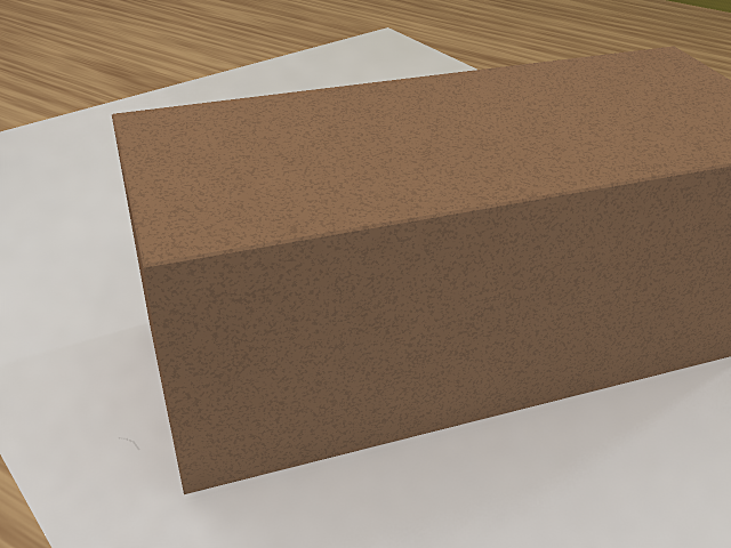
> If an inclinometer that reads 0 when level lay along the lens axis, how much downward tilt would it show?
37 degrees.
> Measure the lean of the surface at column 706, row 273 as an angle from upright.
0 degrees.
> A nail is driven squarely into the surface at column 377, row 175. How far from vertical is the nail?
0 degrees.
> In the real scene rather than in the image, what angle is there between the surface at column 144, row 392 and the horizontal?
0 degrees.
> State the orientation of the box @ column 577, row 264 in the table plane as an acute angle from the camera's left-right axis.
19 degrees.
